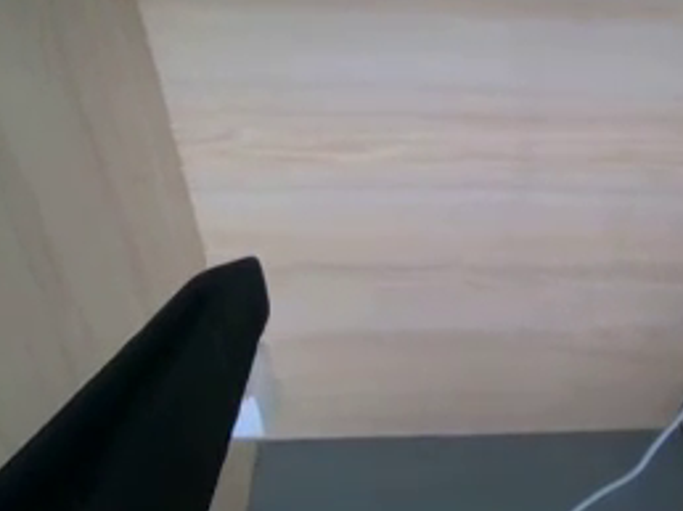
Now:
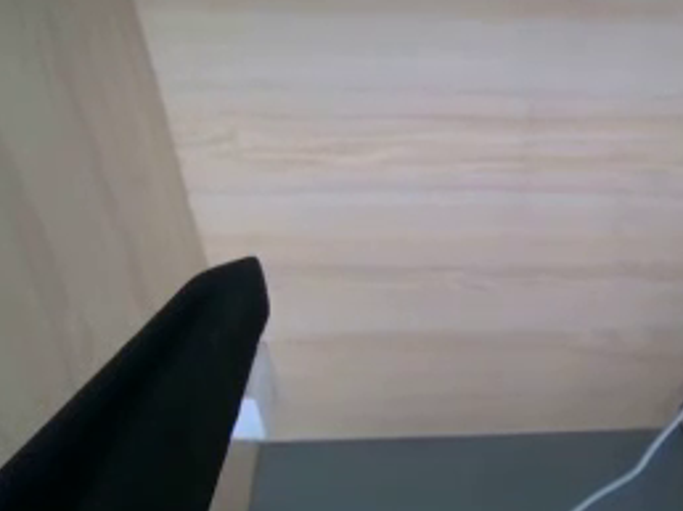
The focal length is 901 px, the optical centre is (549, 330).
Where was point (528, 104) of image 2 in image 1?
[530, 103]
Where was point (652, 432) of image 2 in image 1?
[652, 433]
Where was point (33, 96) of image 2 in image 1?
[35, 92]
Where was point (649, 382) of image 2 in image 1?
[650, 382]
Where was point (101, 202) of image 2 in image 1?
[103, 199]
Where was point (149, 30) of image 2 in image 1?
[151, 26]
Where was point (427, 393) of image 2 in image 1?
[427, 392]
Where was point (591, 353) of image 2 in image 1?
[592, 353]
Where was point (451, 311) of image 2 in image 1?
[452, 310]
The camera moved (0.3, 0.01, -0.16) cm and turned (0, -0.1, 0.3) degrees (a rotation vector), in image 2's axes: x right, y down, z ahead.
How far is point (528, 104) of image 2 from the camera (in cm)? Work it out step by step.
Match in image 1: (530, 103)
Lens distortion: small
With the camera's turn undone = (530, 103) rotated by (0, 0.1, -0.3) degrees = (530, 103)
Disparity in x = 530 - 528 = 2 px, too small to triangulate
Estimated depth ≈ 77.7 cm
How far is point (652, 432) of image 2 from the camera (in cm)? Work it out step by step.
Match in image 1: (652, 433)
Lens distortion: small
With the camera's turn undone = (652, 433) rotated by (0, 0.1, -0.3) degrees = (654, 432)
Disparity in x = 654 - 652 = 2 px, too small to triangulate
Estimated depth ≈ 115.7 cm
